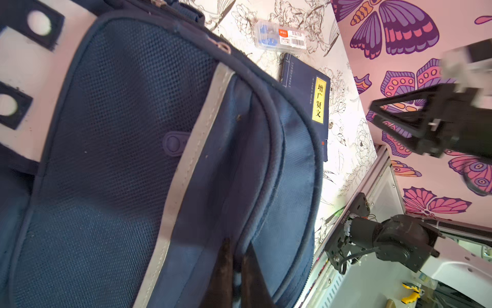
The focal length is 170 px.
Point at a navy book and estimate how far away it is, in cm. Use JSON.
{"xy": [306, 82], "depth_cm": 36.0}
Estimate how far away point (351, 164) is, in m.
0.475
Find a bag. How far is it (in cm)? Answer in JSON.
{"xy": [180, 162], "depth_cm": 10.2}
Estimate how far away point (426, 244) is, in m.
0.310
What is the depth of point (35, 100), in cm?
12.5
